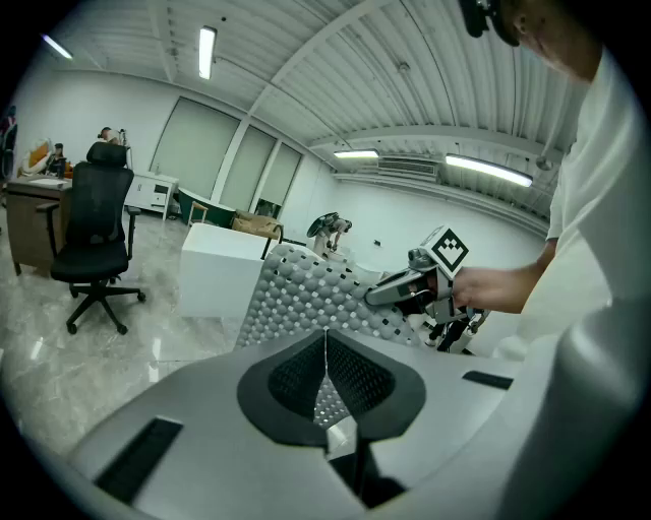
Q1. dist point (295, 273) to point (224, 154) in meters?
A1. It's about 4.1 m.

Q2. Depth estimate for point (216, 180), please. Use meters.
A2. That's 2.8 m.

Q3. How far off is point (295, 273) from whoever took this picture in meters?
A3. Roughly 0.3 m.

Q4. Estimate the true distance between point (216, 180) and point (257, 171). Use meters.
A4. My estimate is 1.1 m.

